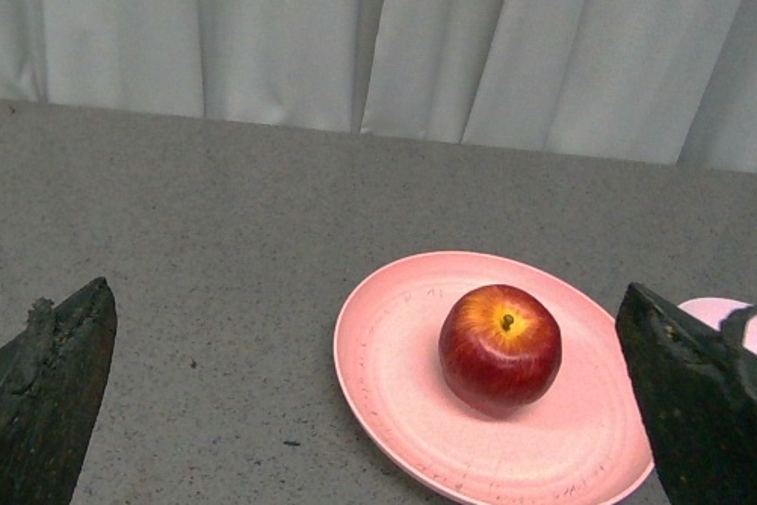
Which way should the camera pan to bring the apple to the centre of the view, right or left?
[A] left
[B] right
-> [B]
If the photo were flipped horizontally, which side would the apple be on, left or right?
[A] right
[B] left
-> [B]
